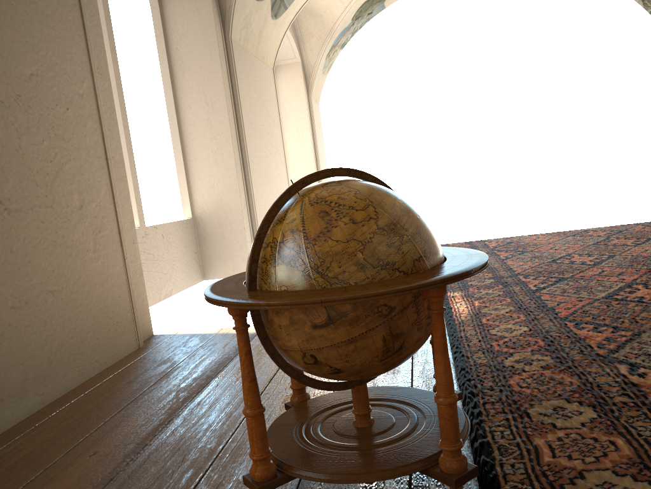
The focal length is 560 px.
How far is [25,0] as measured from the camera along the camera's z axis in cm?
456

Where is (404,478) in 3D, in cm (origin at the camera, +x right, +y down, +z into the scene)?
(36, 102, 259)

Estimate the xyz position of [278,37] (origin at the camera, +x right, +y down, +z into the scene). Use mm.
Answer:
(-1065, -4891, 12672)

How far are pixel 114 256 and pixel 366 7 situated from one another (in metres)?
14.3

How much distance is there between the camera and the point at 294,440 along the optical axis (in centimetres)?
257

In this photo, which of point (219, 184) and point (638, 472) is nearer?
point (638, 472)

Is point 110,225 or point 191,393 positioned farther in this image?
point 110,225

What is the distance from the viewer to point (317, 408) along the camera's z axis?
2.92 metres

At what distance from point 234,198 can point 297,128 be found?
8.10 meters

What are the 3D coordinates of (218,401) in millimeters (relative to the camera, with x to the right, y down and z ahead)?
(-742, 1007, 3903)

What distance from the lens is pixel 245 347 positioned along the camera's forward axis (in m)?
2.28

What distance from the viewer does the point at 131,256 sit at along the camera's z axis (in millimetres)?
5974

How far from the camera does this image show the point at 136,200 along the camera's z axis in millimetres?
8053

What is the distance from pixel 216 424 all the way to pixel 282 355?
1329 millimetres

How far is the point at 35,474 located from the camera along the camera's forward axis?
3.13m

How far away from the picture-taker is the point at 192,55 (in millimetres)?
9638

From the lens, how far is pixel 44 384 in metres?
4.30

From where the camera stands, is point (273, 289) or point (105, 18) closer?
point (273, 289)

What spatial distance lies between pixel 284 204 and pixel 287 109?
15609 millimetres

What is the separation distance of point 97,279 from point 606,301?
4616mm

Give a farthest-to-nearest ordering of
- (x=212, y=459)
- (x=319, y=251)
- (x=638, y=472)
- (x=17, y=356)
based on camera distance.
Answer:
1. (x=17, y=356)
2. (x=212, y=459)
3. (x=638, y=472)
4. (x=319, y=251)

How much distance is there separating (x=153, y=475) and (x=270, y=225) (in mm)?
1550

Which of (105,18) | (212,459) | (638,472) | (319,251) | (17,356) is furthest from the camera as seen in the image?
(105,18)
